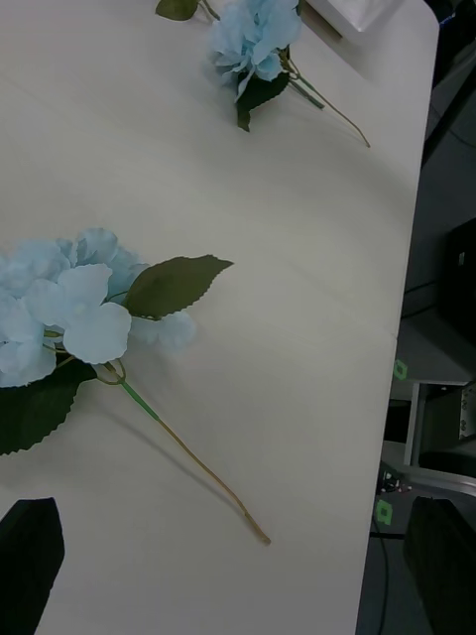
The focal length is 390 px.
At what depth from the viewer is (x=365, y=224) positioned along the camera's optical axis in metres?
0.551

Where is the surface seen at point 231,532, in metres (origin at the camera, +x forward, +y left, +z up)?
(0.338, 0.004, -0.187)

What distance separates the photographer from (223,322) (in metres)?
0.393

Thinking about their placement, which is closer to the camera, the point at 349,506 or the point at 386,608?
the point at 349,506

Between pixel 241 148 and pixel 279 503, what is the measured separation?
400 millimetres

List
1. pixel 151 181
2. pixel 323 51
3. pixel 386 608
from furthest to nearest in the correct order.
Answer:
1. pixel 386 608
2. pixel 323 51
3. pixel 151 181

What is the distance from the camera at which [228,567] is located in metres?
0.328

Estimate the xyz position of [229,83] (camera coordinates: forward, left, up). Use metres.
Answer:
(0.499, 0.008, 0.303)

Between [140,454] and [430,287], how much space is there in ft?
6.254

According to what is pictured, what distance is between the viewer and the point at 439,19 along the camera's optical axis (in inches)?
39.34

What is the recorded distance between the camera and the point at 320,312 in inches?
18.16

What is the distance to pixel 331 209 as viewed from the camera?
1.719 feet

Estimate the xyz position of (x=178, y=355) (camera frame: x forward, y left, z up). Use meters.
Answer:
(0.361, 0.053, -0.035)

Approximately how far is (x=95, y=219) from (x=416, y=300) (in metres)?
1.753

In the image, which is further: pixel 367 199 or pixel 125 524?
pixel 367 199

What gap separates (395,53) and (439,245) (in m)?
1.515

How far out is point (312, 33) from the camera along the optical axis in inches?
24.72

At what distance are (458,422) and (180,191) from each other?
56.7 centimetres

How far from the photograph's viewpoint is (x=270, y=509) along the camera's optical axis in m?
0.360

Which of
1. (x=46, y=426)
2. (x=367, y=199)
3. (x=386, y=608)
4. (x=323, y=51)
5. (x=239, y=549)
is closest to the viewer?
(x=46, y=426)

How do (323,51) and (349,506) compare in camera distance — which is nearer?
(349,506)

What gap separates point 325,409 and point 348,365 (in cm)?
6.5

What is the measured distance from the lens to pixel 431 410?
71.2 centimetres
